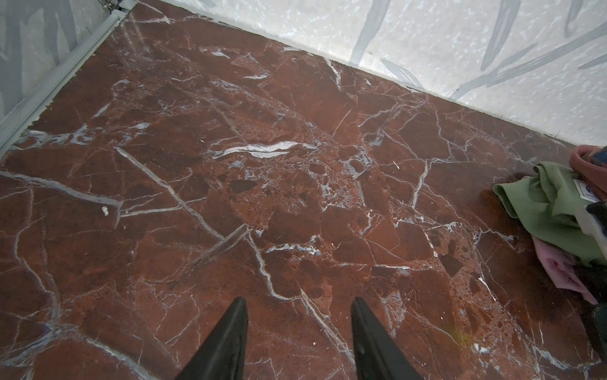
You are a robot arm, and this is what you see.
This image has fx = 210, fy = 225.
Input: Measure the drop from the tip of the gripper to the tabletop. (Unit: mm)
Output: 113mm
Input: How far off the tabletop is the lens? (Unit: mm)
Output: 217mm
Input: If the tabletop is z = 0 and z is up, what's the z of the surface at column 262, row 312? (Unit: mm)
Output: 0mm
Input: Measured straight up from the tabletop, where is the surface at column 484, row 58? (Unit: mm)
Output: 56mm
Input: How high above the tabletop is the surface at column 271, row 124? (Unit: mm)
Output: 0mm
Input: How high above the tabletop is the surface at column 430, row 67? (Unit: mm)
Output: 17mm
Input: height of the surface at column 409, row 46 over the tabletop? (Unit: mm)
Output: 35mm
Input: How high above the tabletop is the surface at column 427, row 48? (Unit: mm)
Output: 41mm
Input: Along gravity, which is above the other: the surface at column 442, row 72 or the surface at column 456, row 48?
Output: The surface at column 456, row 48
